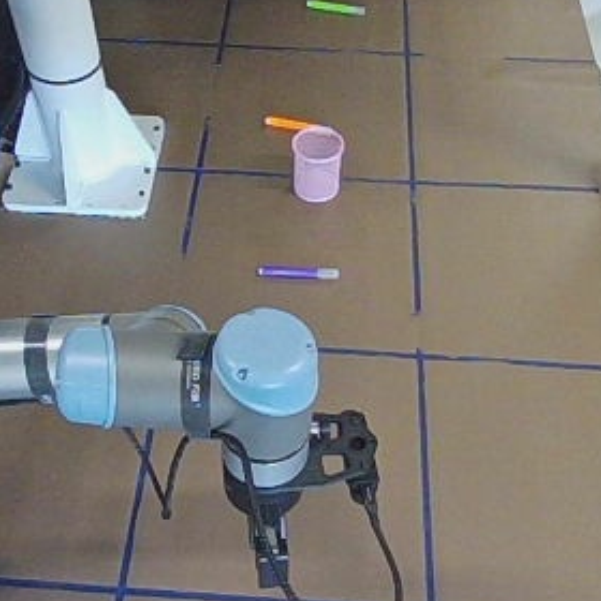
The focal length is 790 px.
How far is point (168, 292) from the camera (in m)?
1.311
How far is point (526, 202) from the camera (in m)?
1.439
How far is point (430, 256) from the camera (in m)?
1.357
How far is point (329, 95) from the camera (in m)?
1.609
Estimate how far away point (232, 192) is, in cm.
144.8
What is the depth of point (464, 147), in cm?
151.9
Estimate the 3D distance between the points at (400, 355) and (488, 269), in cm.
24.9
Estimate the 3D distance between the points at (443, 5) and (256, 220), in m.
0.807
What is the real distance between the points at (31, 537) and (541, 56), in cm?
141.6
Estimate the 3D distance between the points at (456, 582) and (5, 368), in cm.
63.8
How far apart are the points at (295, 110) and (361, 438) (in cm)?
105.5
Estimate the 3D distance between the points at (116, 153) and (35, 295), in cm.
32.2
